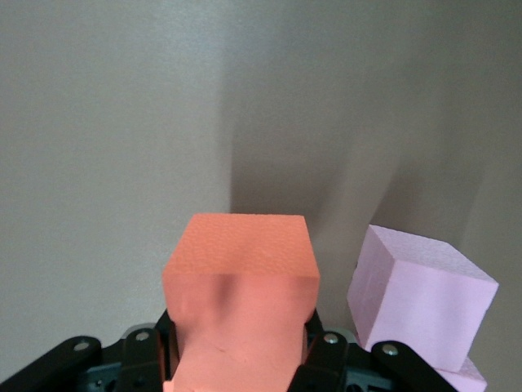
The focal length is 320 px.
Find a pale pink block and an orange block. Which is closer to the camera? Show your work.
Pale pink block: pixel (466, 380), depth ~ 18.6 cm
Orange block: pixel (241, 273), depth ~ 11.6 cm
Comparison: 11.6 < 18.6
Closer to the camera: orange block
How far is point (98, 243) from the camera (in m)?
0.228
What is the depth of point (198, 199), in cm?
22.0
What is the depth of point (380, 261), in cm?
19.1
